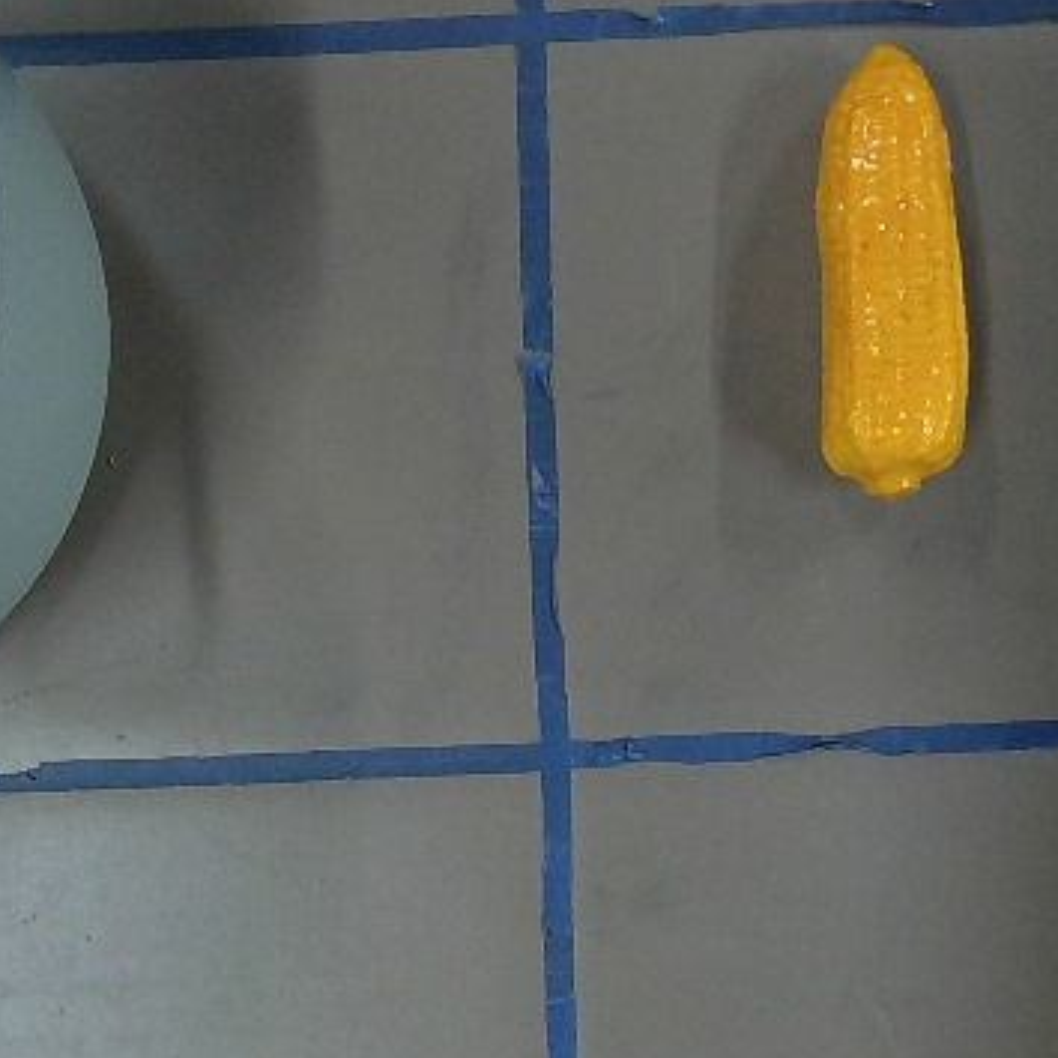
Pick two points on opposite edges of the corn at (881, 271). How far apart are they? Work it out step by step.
True size ≈ 4.3 cm
Opposite edges: (820, 272), (967, 270)
Apparent size = √((967 − 820)² + (272 − 270)²) = 147 px
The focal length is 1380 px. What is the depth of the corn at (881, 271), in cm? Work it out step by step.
Distance = focal length × true size ÷ apparent size = 1380 × 4.3 ÷ 147 = 40.4 cm
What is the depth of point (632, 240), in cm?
45.3
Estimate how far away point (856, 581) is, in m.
0.463
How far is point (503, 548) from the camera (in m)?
0.461
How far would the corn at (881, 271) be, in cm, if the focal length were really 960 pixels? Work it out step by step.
Distance = focal length × true size ÷ apparent size = 960 × 4.3 ÷ 147 = 28.1 cm
